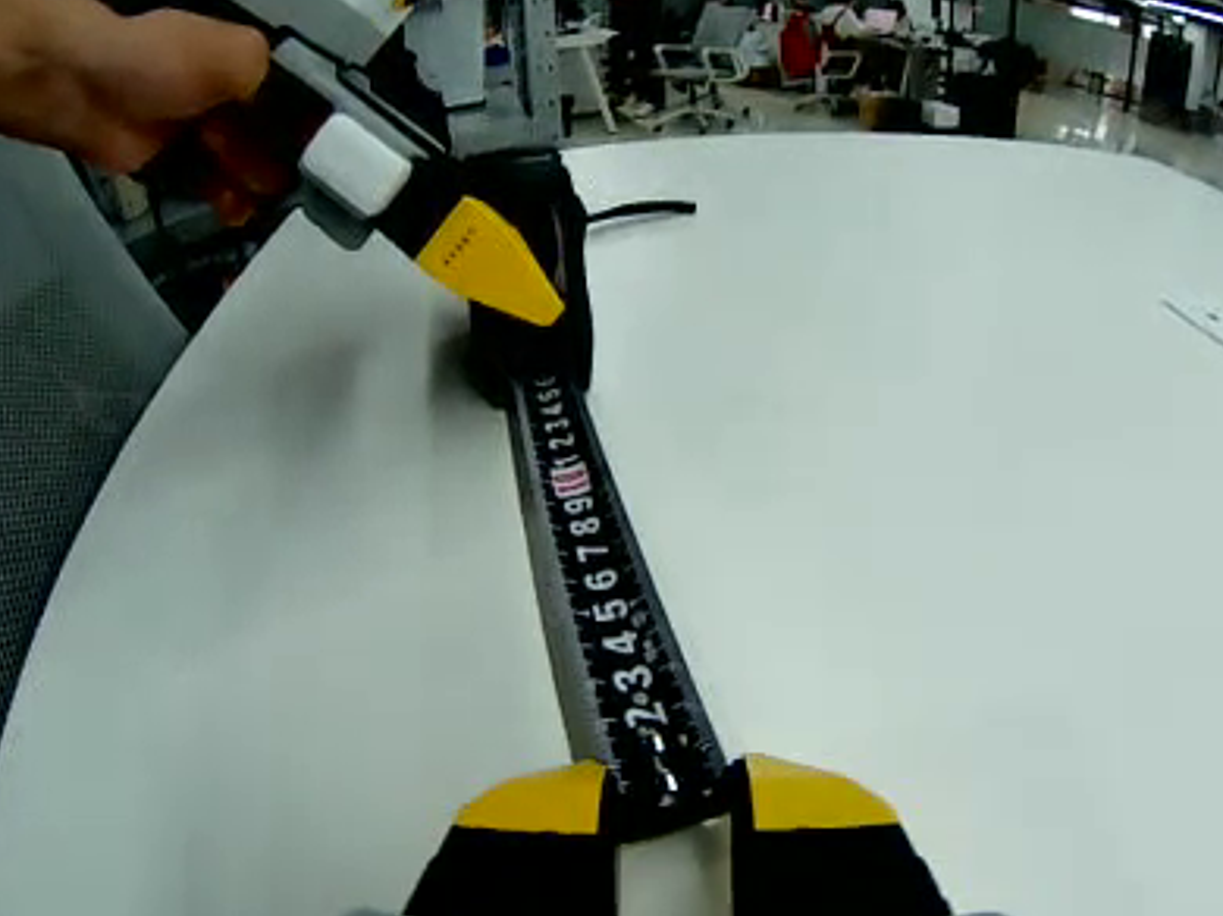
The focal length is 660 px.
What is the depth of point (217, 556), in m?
0.178
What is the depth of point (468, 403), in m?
0.244
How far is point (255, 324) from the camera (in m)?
0.318
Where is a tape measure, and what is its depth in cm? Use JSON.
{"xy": [631, 707], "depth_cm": 12.5}
